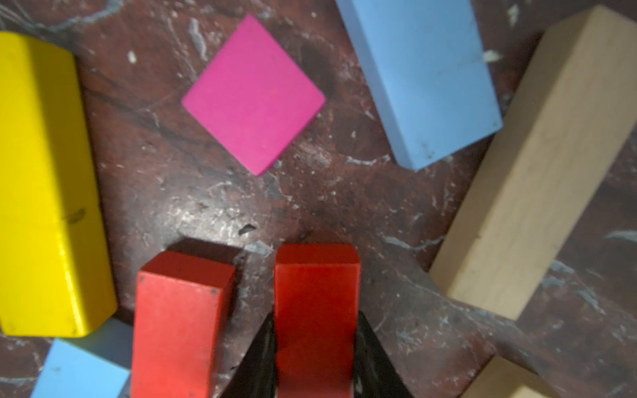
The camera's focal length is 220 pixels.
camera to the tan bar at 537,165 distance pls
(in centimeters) 6.9 cm
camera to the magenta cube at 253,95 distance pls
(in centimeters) 6.4 cm
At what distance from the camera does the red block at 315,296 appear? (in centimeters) 7.7 cm
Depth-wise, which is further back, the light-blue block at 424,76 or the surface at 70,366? The surface at 70,366
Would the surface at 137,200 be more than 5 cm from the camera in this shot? Yes
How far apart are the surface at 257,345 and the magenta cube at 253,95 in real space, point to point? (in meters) 0.074 m
